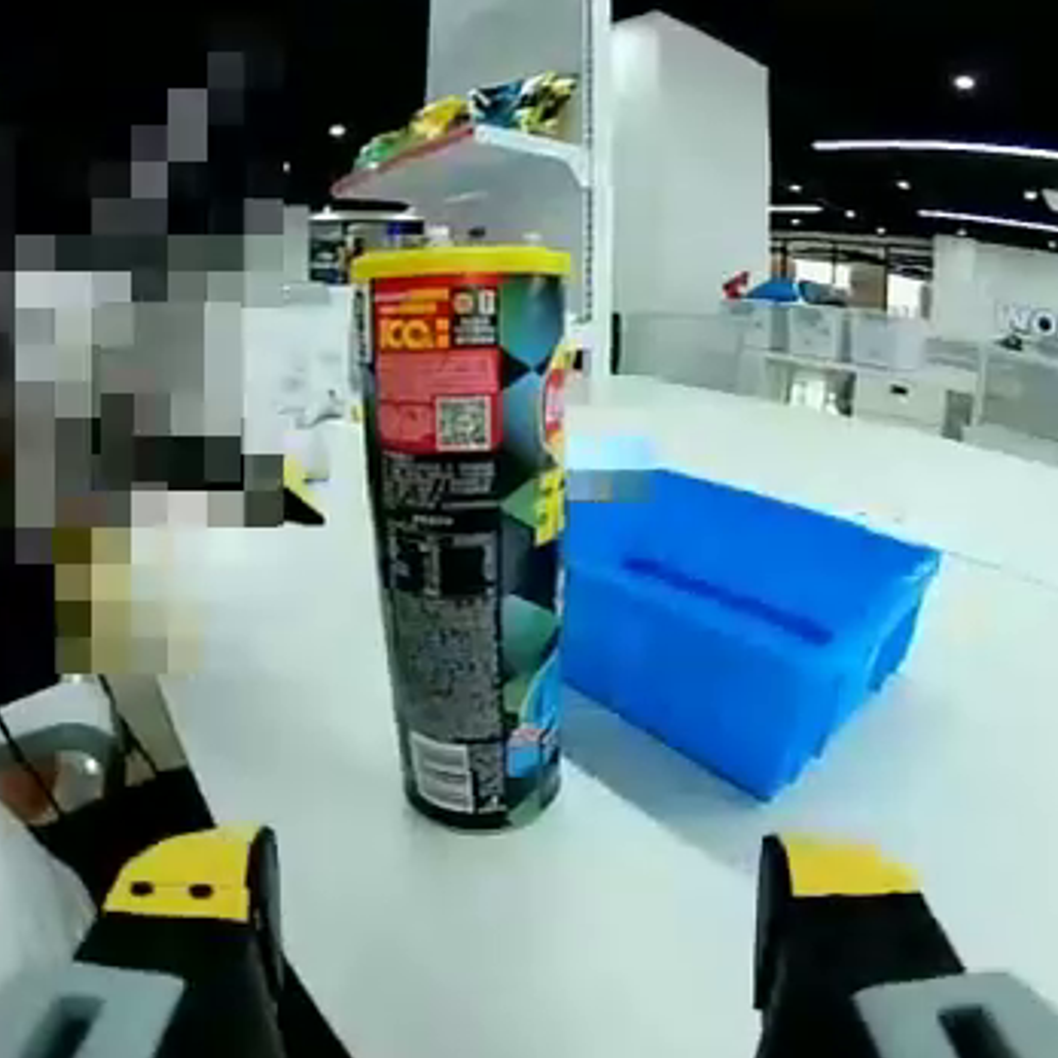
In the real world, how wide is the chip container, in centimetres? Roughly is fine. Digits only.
6

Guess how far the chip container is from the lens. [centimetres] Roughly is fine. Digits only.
19

